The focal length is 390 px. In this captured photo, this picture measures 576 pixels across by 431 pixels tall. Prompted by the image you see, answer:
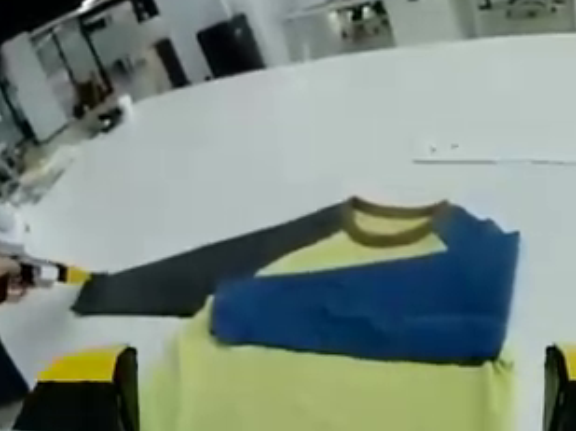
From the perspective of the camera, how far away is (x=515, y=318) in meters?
0.30

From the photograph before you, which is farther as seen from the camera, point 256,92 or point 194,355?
point 256,92

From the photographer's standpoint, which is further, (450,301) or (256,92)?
(256,92)

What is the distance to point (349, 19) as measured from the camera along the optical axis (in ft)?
12.57

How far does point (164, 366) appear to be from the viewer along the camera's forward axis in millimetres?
417

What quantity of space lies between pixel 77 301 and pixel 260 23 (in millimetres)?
2624

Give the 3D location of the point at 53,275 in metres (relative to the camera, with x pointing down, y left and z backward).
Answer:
(0.099, 0.365, -0.531)

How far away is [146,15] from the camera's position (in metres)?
3.18

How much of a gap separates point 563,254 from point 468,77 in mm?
531

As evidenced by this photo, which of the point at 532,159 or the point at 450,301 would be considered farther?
the point at 532,159

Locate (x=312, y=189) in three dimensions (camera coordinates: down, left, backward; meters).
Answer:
(-0.040, -0.037, -0.601)

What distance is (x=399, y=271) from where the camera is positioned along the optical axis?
40.1 centimetres

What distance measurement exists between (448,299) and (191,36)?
10.842ft

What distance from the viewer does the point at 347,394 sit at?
1.035 feet

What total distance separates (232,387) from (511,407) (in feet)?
0.84

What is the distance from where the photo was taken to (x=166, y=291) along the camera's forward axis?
0.53 m

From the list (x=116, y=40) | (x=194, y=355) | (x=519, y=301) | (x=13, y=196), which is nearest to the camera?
(x=519, y=301)

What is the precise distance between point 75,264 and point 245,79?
0.91 m

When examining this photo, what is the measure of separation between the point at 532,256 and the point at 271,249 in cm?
31.6

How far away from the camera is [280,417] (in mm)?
322

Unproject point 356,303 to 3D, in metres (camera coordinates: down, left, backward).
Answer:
(0.089, -0.068, -0.388)

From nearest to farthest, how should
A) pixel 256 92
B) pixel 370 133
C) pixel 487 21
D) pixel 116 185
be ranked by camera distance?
1. pixel 370 133
2. pixel 116 185
3. pixel 256 92
4. pixel 487 21

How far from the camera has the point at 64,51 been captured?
5242 millimetres
